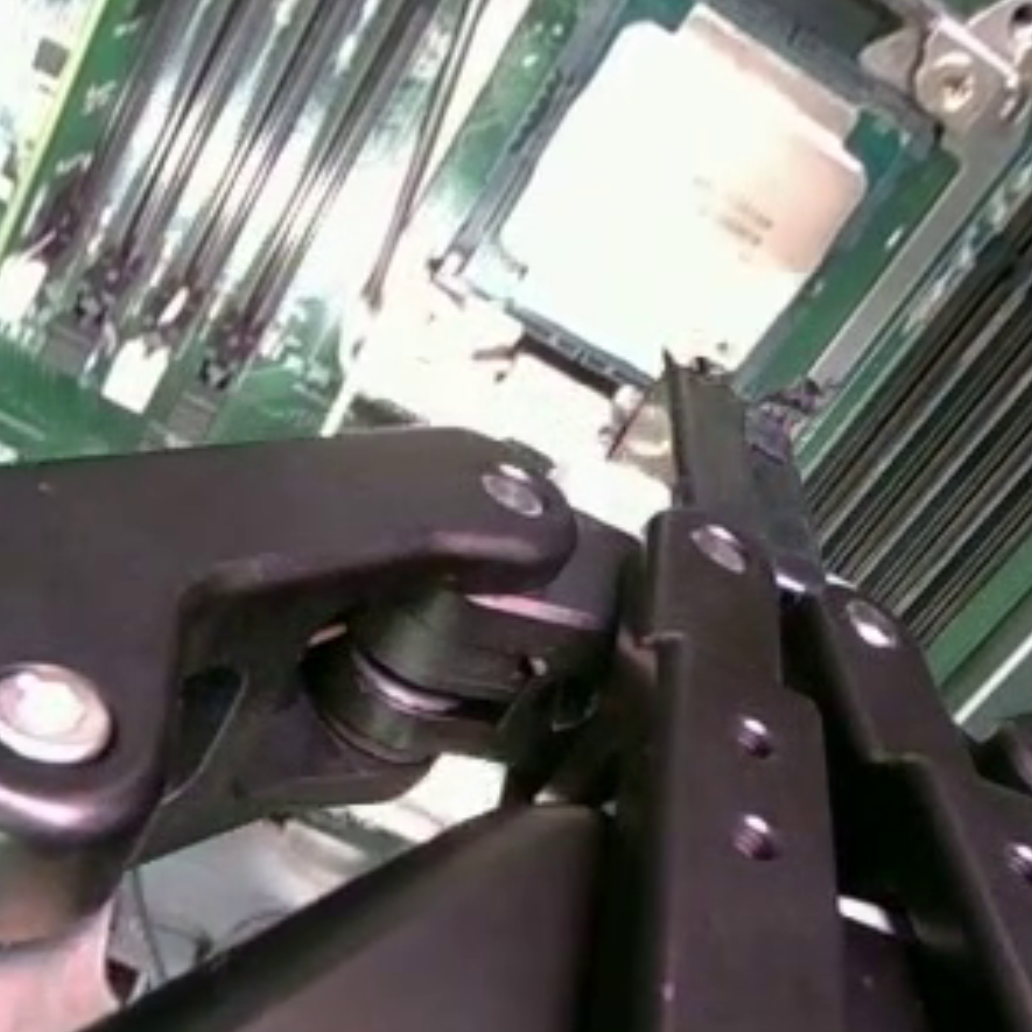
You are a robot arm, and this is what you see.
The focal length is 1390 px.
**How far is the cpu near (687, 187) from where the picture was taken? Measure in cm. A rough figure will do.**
20 cm

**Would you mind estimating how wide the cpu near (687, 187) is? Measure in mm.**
42 mm

